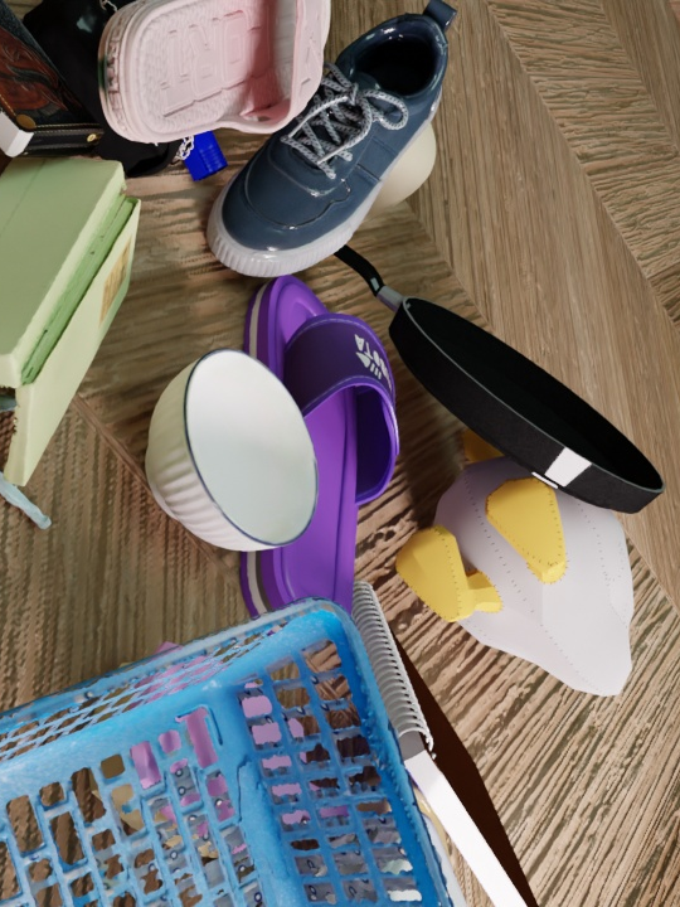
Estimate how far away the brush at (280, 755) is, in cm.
62.5
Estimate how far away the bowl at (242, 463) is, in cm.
67.3
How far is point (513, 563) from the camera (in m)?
0.810
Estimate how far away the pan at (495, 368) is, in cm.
83.9
